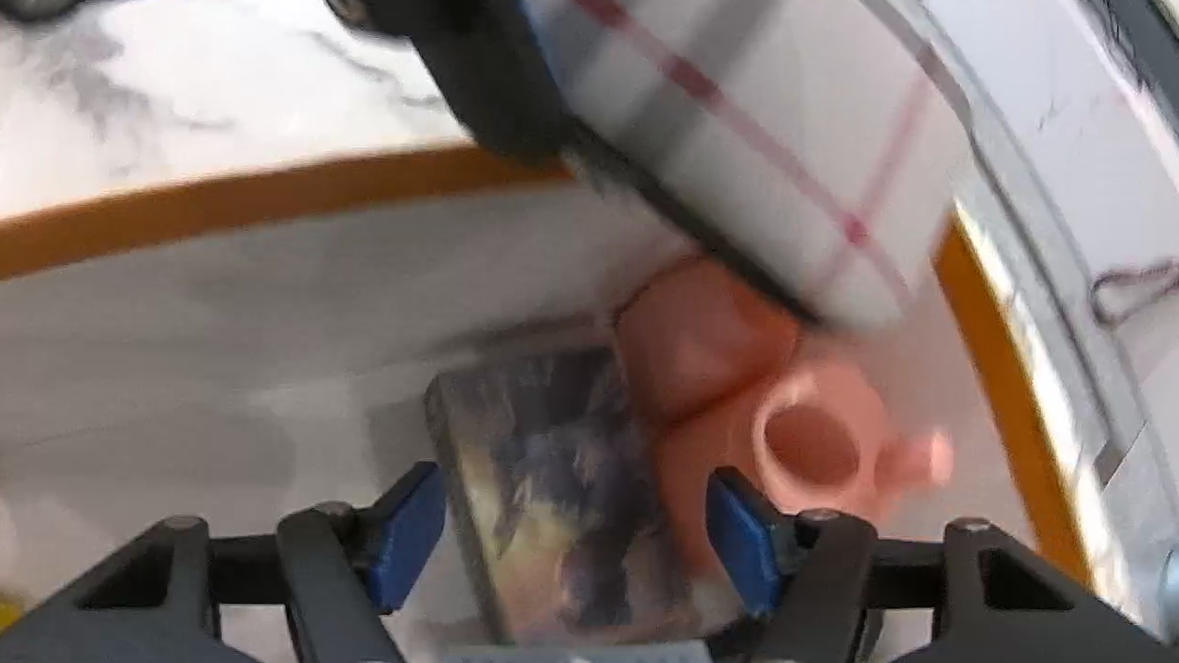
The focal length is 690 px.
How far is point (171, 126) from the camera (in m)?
0.21
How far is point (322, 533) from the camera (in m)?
0.09
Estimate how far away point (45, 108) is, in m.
0.19
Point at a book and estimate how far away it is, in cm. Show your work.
Pixel: (545, 462)
Edge pixels: (459, 537), (654, 478)
Apparent size = √((654 - 459)² + (537 - 478)²) = 204 px
True size ≈ 5.9 cm
Distance = focal length · true size / apparent size = 690 · 5.9 / 204 = 20.0 cm
